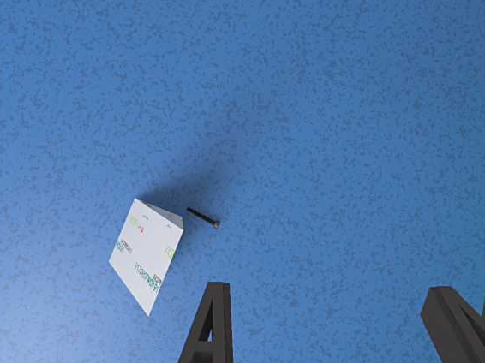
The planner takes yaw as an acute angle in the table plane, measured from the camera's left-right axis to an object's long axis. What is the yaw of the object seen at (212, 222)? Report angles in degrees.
29
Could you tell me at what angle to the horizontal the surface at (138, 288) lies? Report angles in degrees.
68
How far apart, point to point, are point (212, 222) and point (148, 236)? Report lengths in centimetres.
8
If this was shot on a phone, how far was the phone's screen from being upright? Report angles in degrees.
82
